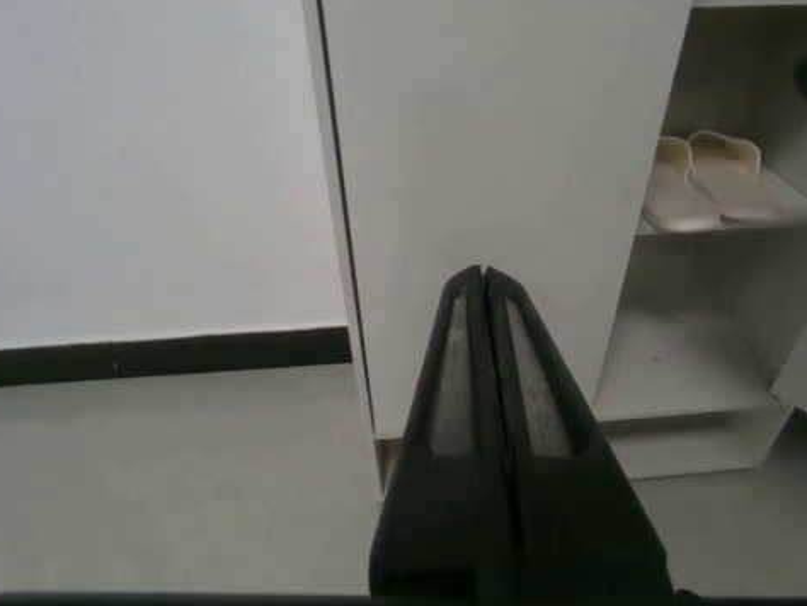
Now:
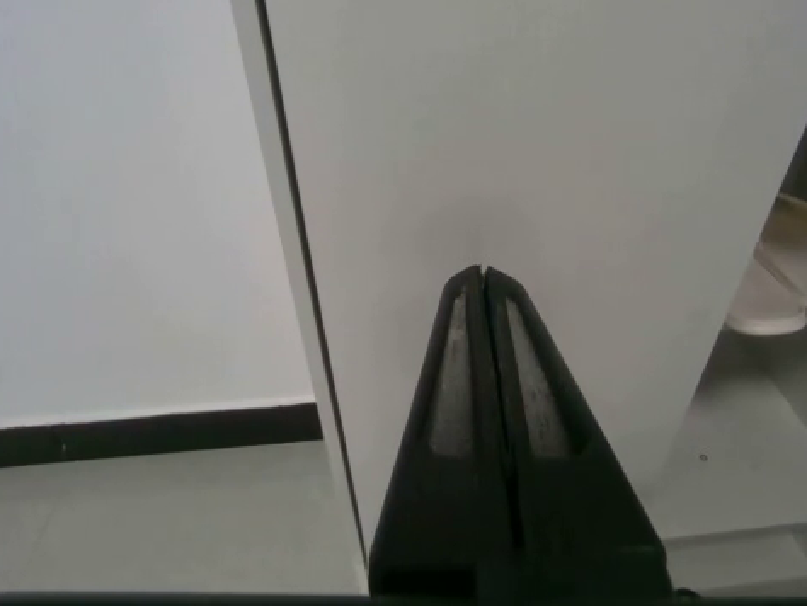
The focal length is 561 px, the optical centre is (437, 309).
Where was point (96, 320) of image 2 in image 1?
[150, 246]
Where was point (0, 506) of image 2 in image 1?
[63, 412]
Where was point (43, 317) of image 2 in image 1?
[107, 242]
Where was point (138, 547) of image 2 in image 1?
[182, 442]
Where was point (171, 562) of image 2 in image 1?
[210, 454]
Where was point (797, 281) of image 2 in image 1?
[718, 196]
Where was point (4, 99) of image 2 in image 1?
[92, 52]
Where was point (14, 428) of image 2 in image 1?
[74, 345]
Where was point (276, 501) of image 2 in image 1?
[298, 408]
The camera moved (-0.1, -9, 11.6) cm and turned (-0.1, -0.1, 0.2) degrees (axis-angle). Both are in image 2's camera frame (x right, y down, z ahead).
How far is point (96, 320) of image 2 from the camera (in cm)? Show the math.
In image 1: (150, 246)
Lens distortion: small
Without the rotation = (150, 246) rotated by (0.1, 0.1, -0.2) degrees = (151, 246)
Shift in y = 246 - 320 = -74 px
Pixels from centre = 246 - 309 = -63 px
Depth = (focal length * move down - pixels from centre * move ahead) / shift = (561 * (-9) - (-63) * 11.6) / (-74) = (-5049 - (-730.8)) / (-74) = -4318.2 / (-74) = 58.4 cm
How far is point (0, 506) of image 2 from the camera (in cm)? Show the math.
In image 1: (63, 412)
Lens distortion: small
Without the rotation = (63, 412) rotated by (0.1, 0.1, -0.2) degrees = (65, 412)
Shift in y = 412 - 506 = -94 px
Pixels from centre = 412 - 309 = 103 px
Depth = (focal length * move down - pixels from centre * move ahead) / shift = (561 * (-9) - 103 * 11.6) / (-94) = (-5049 - 1194.8) / (-94) = -6243.8 / (-94) = 66.4 cm
